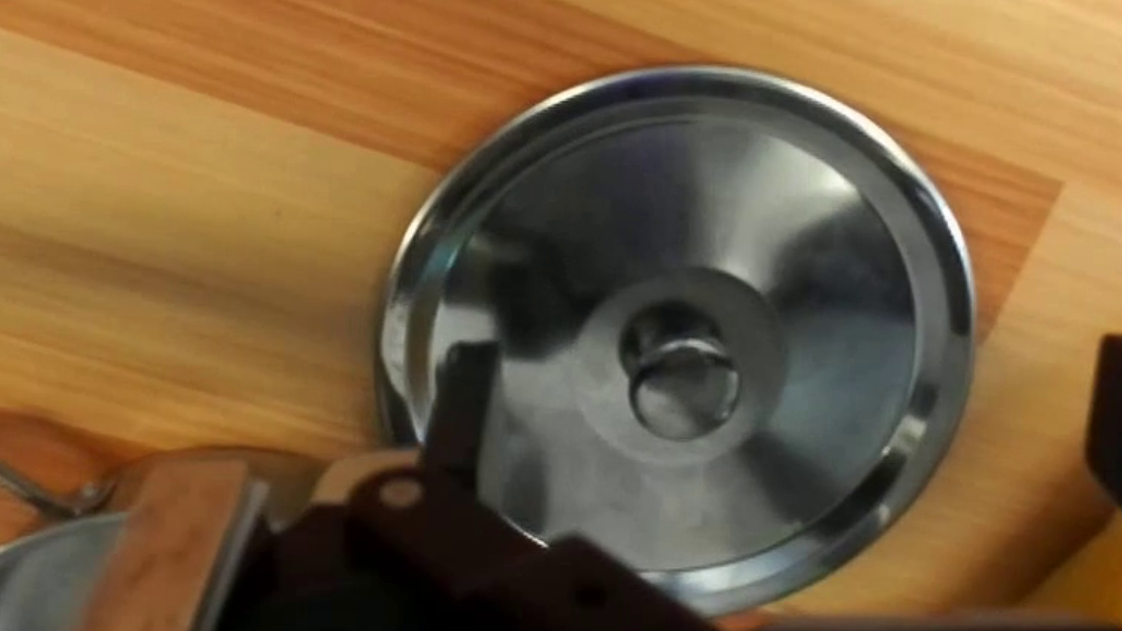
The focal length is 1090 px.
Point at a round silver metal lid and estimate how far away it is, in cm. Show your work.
Position in the image: (729, 256)
Edge pixels: (427, 198), (951, 440)
Apparent span = sqrt((951 - 427)**2 + (440 - 198)**2) = 577 px
True span ~ 9.8 cm
Distance from the camera = focal length * true span / apparent span = 1090 * 9.8 / 577 = 18.5 cm
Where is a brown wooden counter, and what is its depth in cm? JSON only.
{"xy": [37, 61], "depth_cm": 15.9}
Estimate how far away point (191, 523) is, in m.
0.10
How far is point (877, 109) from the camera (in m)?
0.17
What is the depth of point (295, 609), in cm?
10.9
